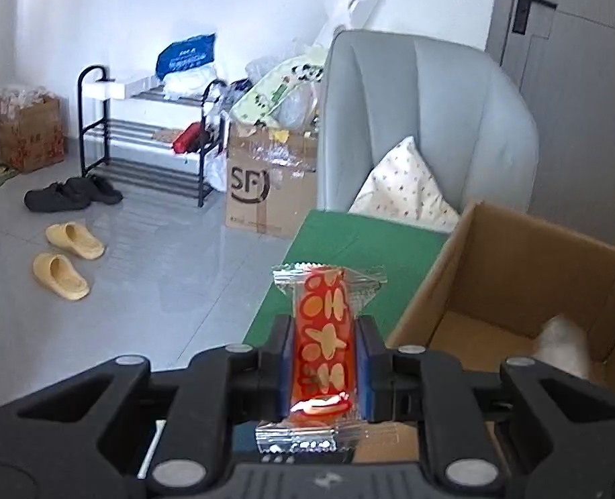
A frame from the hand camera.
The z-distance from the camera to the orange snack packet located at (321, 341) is 0.5 feet.
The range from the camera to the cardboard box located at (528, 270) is 1.1 feet.
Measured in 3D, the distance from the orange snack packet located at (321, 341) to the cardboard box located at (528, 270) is 0.9 feet.
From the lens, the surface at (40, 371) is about 3.9 feet away.
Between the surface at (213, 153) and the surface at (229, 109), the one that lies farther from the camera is the surface at (213, 153).
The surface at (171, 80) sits 5.9 feet from the camera.
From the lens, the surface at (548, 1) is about 4.9 feet away.
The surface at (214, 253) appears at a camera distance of 5.7 feet.
